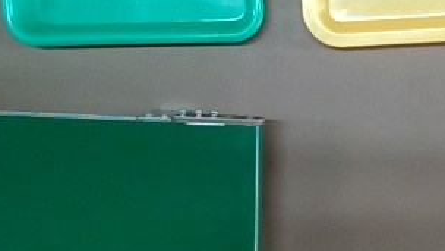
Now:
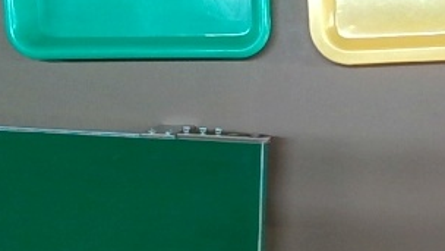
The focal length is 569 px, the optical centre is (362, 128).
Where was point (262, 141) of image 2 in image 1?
[257, 123]
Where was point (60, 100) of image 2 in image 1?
[58, 87]
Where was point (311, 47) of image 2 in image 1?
[304, 31]
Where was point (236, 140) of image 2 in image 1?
[231, 122]
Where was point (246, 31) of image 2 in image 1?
[240, 16]
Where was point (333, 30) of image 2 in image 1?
[325, 13]
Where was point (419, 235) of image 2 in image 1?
[413, 216]
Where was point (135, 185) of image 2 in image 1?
[133, 168]
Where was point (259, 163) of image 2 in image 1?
[255, 145]
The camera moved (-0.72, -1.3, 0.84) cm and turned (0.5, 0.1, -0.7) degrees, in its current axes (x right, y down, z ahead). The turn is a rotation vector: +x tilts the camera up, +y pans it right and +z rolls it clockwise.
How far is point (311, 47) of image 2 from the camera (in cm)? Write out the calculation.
Same point in image 1: (304, 31)
Lens distortion: small
Corrected for the turn = (304, 31) rotated by (-0.5, -0.1, 0.7) degrees = (304, 35)
Parallax in y = 35 - 47 = -12 px
Pixels from centre = 35 - 128 = -93 px
Depth = (focal length · move down - pixels from centre · move ahead) / parallax = (569 · (-1.3) - (-93) · 0.84) / (-12) = (-739.7 - (-78.12)) / (-12) = -661.58 / (-12) = 55.1 cm
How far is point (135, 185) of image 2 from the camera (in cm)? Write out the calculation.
Same point in image 1: (133, 168)
Lens distortion: small
Corrected for the turn = (133, 168) rotated by (-0.5, -0.1, 0.7) degrees = (131, 170)
Parallax in y = 170 - 185 = -15 px
Pixels from centre = 170 - 128 = 42 px
Depth = (focal length · move down - pixels from centre · move ahead) / parallax = (569 · (-1.3) - 42 · 0.84) / (-15) = (-739.7 - 35.28) / (-15) = -774.98 / (-15) = 51.7 cm
